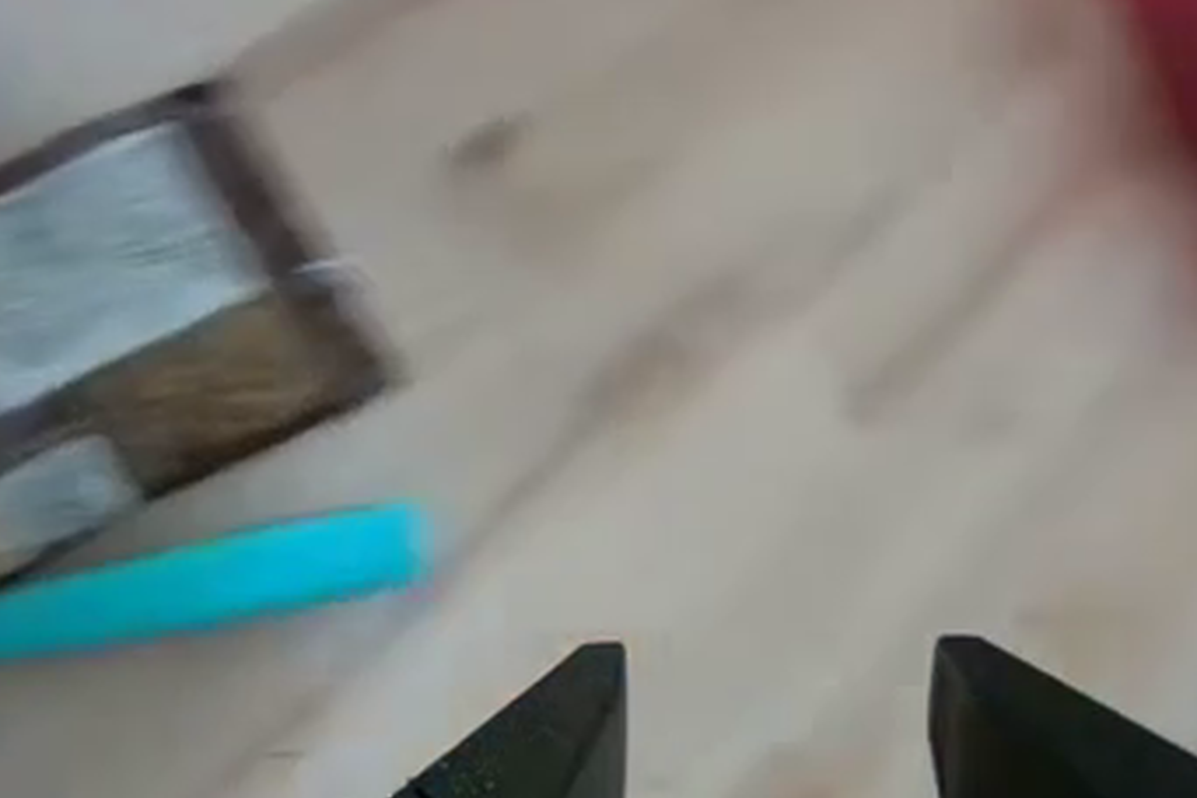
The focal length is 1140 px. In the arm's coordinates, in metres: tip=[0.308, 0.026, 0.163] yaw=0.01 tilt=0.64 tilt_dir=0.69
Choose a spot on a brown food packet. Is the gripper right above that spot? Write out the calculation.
Brown food packet: pixel (85, 334)
Going straight down, the gripper lands at: (358, 598)
Error right in the image ≈ -0.055 m
Error up in the image ≈ 0.056 m
Image right, in the arm's axes = (cos(yaw), sin(yaw)) = (cos(0.01), sin(0.01)) = (1.000, 0.010)
Image up, in the arm's axes = (-sin(yaw), cos(yaw)) = (-0.010, 1.000)
Move = error right · image right + error up · image up = -0.055 · (1.000, 0.010) + 0.056 · (-0.010, 1.000) = (-0.056, 0.055) m
New position = tip + move = (0.308, 0.026) + (-0.056, 0.055) = (0.252, 0.081) m
Distance to move = √((-0.056)² + 0.055²) = 0.078 m
Lined up (within 0.02 m)? 0.078 ≥ 0.02, so no
